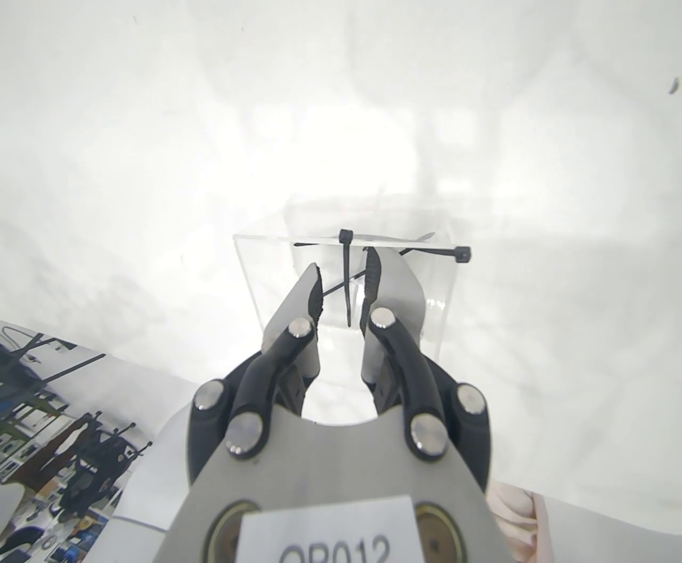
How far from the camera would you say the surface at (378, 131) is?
4.1 in
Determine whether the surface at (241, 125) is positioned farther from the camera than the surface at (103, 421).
No
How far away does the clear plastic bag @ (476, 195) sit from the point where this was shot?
I can't tell, because I don't see any clear plastic bag.
